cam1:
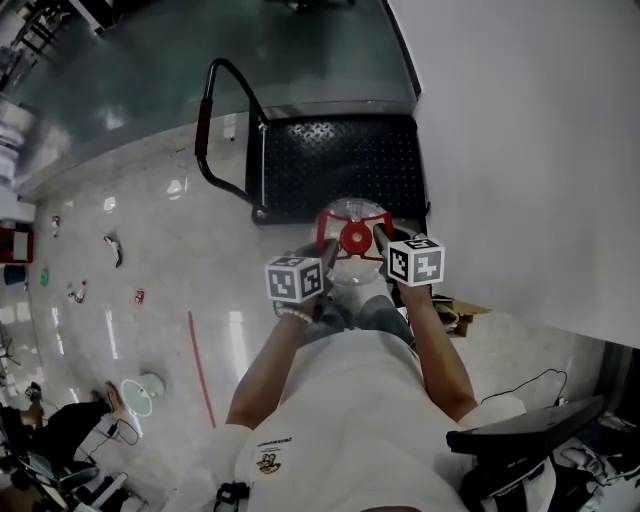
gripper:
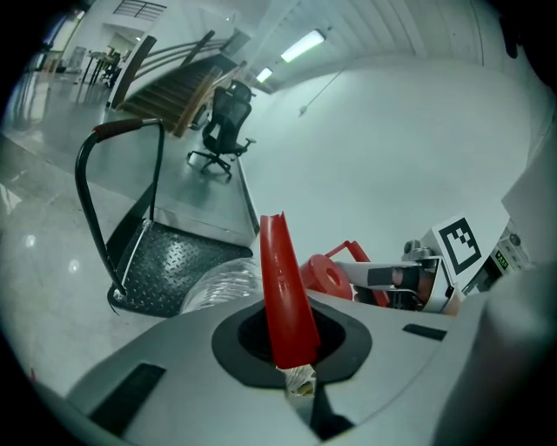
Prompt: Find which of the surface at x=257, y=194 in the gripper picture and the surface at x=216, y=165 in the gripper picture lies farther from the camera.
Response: Comparing the surface at x=216, y=165 in the gripper picture and the surface at x=257, y=194 in the gripper picture, the more distant object is the surface at x=216, y=165 in the gripper picture.

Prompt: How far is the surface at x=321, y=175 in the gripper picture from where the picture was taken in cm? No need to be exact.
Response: The surface at x=321, y=175 in the gripper picture has a depth from the camera of 87cm.

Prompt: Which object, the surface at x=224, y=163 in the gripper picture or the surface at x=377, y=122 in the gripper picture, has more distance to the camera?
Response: Between the surface at x=224, y=163 in the gripper picture and the surface at x=377, y=122 in the gripper picture, the greater distance from the camera belongs to the surface at x=224, y=163 in the gripper picture.

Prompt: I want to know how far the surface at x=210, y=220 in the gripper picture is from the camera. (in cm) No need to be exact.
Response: The camera is separated from the surface at x=210, y=220 in the gripper picture by 93cm.

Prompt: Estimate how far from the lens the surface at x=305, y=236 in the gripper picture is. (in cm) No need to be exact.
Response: The estimated depth of the surface at x=305, y=236 in the gripper picture from the camera is 82cm.

